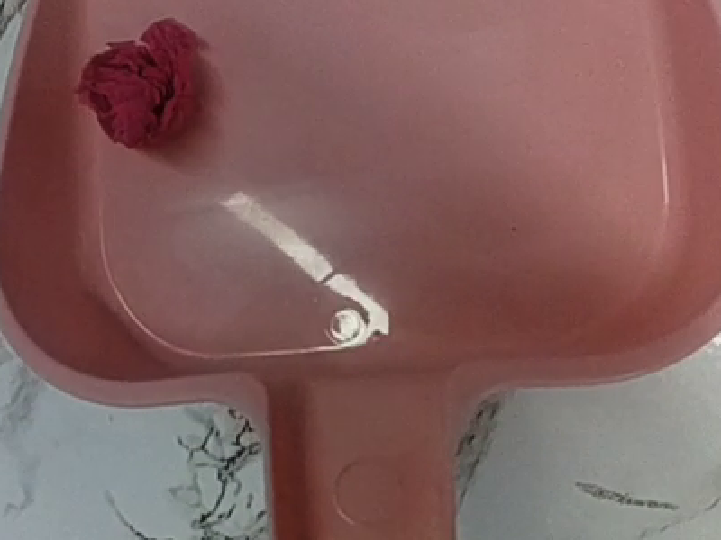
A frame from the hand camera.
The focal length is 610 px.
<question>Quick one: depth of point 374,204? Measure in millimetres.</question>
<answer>It's 117 mm away.</answer>
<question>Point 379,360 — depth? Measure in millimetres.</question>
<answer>Maybe 113 mm.</answer>
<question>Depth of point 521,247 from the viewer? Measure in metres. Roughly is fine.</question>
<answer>Estimated at 0.11 m.</answer>
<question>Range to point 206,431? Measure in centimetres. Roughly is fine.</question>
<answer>16 cm, roughly.</answer>
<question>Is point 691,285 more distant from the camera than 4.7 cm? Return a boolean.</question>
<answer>True</answer>
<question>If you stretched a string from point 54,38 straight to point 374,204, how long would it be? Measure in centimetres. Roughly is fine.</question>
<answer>That's roughly 8 cm.</answer>
